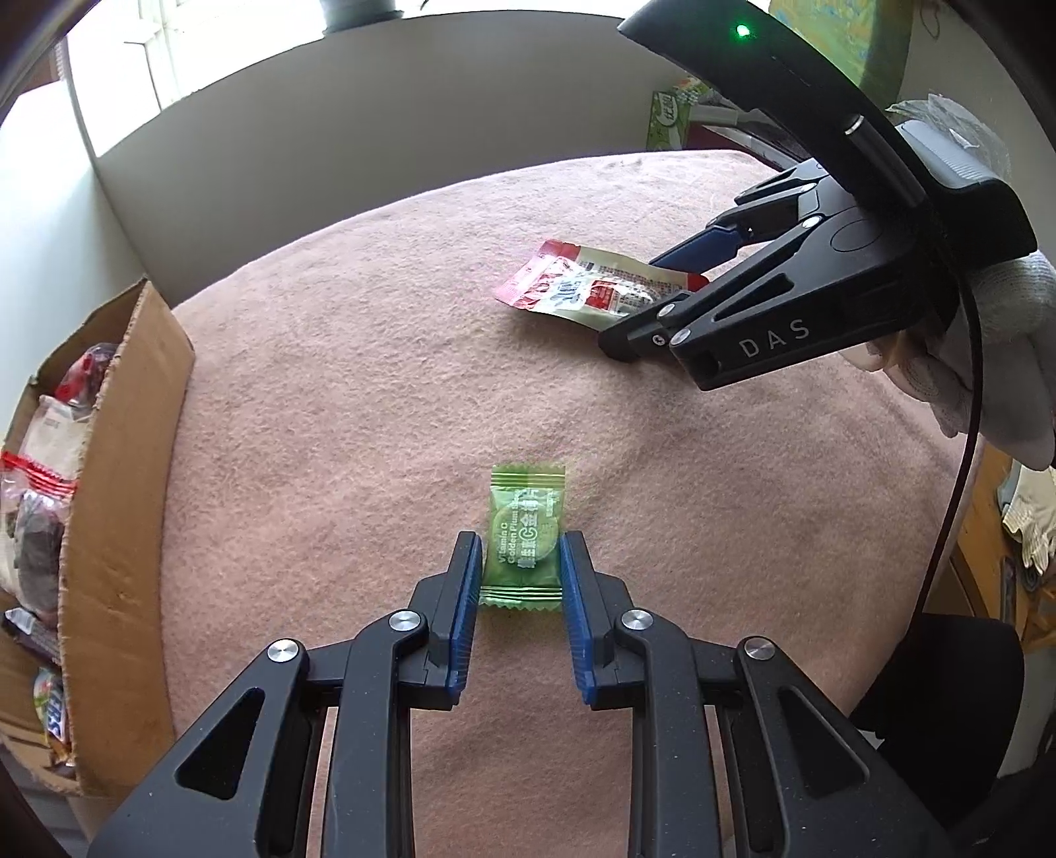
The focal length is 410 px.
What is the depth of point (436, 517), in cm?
13.7
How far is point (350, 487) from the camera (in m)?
0.144
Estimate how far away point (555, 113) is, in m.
0.623
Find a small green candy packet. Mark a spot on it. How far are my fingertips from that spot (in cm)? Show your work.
Where the fingertips would meet: at (519, 544), depth ≈ 13.1 cm
Small green candy packet: at (526, 505), depth ≈ 12.6 cm
Ahead = object depth - fingertip depth = 12.6 - 13.1 = -0.5 cm
Right of the fingertips ≈ 0.2 cm
Down from the fingertips ≈ -1.4 cm
Distance = sqrt(ahead^2 + right^2 + down^2) = sqrt((-0.5)^2 + 0.2^2 + (-1.4)^2) = 1.5 cm
